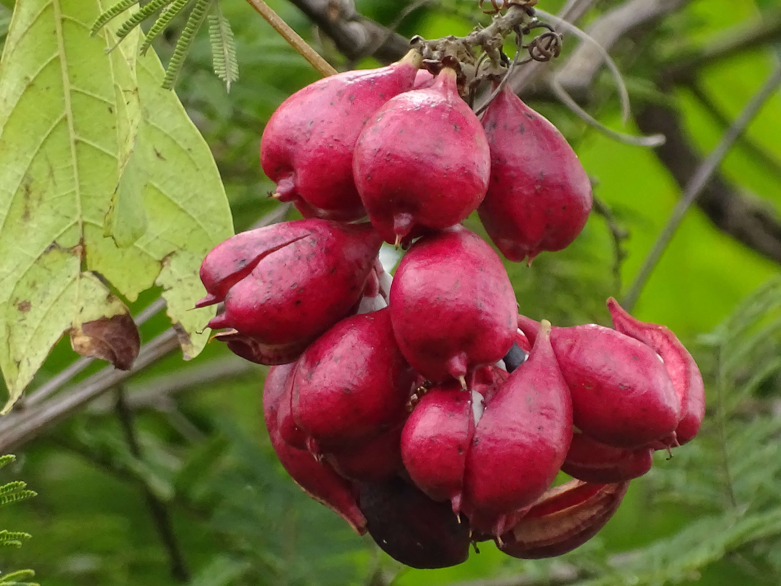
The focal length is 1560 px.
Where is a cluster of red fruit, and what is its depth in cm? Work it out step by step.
Position in the image: (440, 329)
Opposite edges: (300, 90), (569, 548)
Apparent size = √((569 − 300)² + (548 − 90)²) = 531 px
Real size ≈ 7.0 cm
Distance = focal length × real size ÷ apparent size = 1560 × 7.0 ÷ 531 = 20.6 cm
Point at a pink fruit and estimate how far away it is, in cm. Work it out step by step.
Position in the image: (518, 441)
Opposite edges: (484, 530), (550, 324)
Apparent size = √((550 − 484)² + (530 − 324)²) = 216 px
Real size ≈ 2.7 cm
Distance = focal length × real size ÷ apparent size = 1560 × 2.7 ÷ 216 = 19.5 cm
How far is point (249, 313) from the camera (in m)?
0.204
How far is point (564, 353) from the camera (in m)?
0.207
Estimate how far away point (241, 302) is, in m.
0.205
